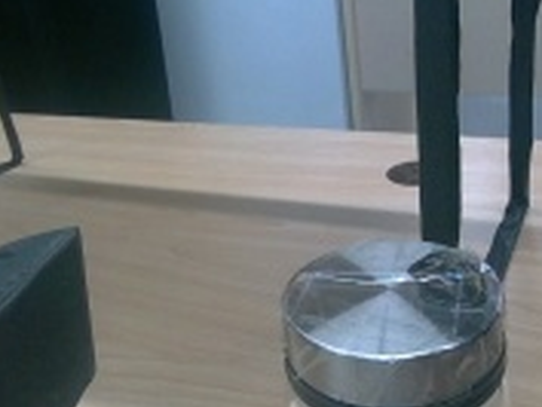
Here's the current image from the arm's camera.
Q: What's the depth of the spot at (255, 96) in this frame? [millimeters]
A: Depth: 2115 mm.
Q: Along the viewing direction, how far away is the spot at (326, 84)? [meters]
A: Depth: 1.978 m.
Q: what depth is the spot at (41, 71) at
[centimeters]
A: Depth: 175.3 cm.
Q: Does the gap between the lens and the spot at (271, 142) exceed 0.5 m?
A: Yes
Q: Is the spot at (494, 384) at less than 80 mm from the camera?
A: No
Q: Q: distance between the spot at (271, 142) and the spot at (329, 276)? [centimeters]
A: 60.9 cm
